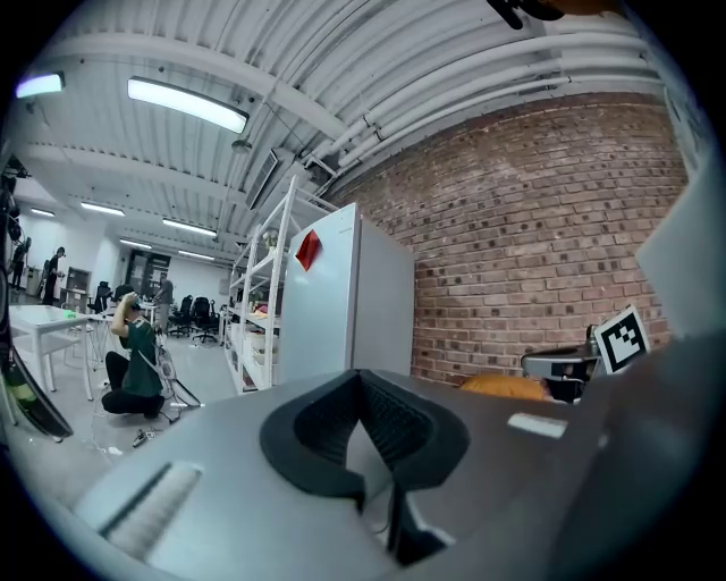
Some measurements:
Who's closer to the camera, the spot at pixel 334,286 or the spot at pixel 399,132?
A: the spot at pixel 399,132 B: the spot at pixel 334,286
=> B
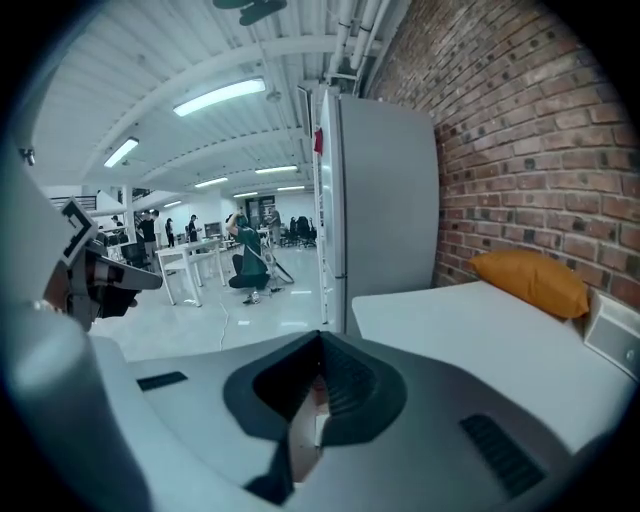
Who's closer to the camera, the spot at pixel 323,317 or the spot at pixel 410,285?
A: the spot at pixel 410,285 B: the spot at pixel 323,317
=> A
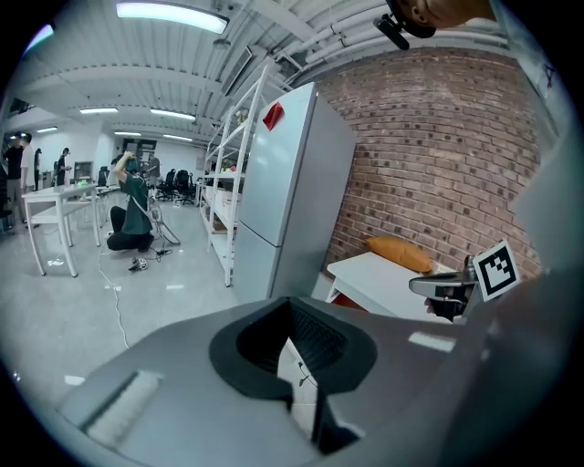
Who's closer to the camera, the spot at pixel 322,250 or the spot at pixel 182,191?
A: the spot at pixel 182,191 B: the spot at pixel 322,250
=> B
